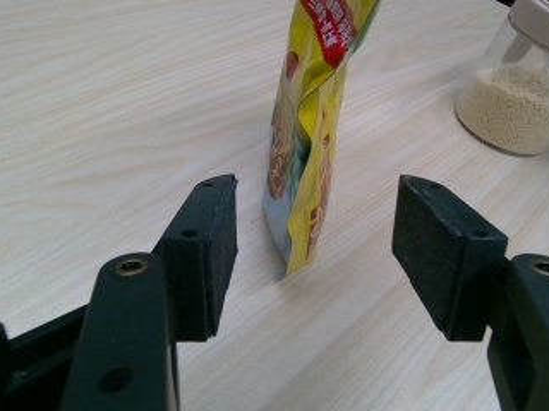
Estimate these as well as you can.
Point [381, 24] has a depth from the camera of 38.2 cm.
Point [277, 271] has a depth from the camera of 18.5 cm.
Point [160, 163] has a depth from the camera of 21.9 cm.
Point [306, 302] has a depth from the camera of 17.6 cm.
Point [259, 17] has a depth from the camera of 35.1 cm.
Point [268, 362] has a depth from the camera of 15.7 cm.
